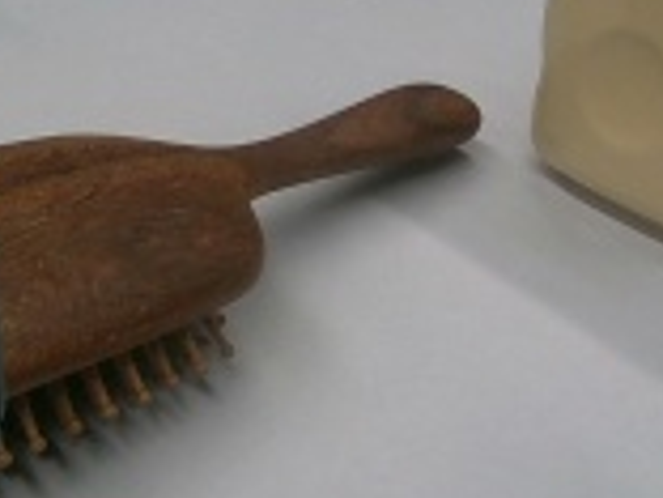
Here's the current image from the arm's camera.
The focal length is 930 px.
> Using depth, how far is the point at column 567, row 231 from the point at column 601, row 487?
1) 4.6 cm
2) 9.5 cm
2)
> Which is nearer to us in this shot, the point at column 601, row 487 or the point at column 503, row 231?
1) the point at column 503, row 231
2) the point at column 601, row 487
2)
> Tell me the distance from the viewpoint to the point at column 490, row 406.
1) 39.4 cm
2) 21.1 cm
3) 11.3 cm
4) 6.0 cm
2)
